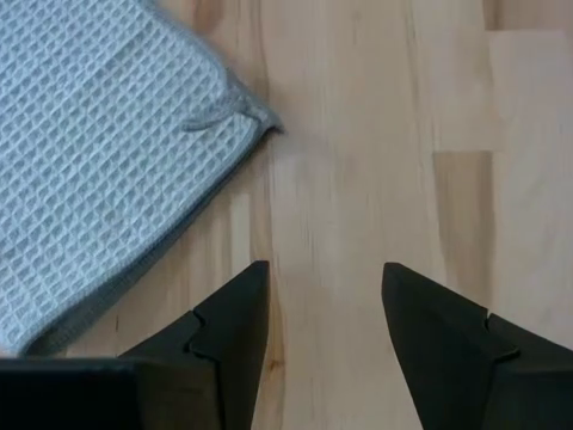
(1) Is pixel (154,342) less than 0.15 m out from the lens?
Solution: yes
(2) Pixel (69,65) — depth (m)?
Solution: 0.214 m
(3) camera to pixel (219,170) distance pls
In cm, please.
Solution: 19.3 cm
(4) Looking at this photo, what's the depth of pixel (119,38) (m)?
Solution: 0.209 m
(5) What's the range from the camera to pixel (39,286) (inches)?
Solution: 7.4 in
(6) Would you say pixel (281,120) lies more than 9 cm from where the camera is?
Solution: yes
